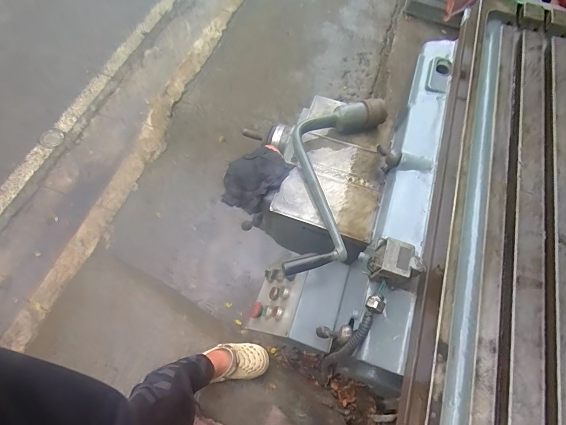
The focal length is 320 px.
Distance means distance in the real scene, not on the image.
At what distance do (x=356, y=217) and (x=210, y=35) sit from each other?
75.64 inches

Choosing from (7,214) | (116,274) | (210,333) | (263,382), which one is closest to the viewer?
(263,382)

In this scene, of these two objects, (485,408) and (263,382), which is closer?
(485,408)

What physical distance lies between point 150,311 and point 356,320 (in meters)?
1.19

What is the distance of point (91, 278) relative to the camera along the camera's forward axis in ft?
5.06

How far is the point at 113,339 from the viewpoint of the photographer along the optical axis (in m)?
1.29

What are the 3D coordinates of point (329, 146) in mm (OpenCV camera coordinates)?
(101, -145, 716)

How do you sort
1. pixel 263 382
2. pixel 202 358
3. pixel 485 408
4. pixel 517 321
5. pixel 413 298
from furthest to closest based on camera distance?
pixel 263 382
pixel 202 358
pixel 413 298
pixel 517 321
pixel 485 408

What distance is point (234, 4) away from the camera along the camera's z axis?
2056 millimetres

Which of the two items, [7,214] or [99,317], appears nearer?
[99,317]

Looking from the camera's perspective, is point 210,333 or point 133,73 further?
point 133,73

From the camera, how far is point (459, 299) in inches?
16.13

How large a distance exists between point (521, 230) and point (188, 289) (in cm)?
135.4

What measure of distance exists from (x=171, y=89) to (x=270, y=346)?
5.123ft

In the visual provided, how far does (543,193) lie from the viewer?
468mm

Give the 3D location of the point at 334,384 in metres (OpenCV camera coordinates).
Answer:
(0.203, 0.688, 1.309)

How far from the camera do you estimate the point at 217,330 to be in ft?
4.45

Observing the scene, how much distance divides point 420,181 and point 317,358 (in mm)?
1017

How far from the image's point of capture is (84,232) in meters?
1.75

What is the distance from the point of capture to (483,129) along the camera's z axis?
511 mm

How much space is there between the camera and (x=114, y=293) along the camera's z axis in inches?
58.63

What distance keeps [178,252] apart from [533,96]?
4.785 feet

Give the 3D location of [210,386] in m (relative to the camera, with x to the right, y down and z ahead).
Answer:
(-0.266, 0.633, 1.164)
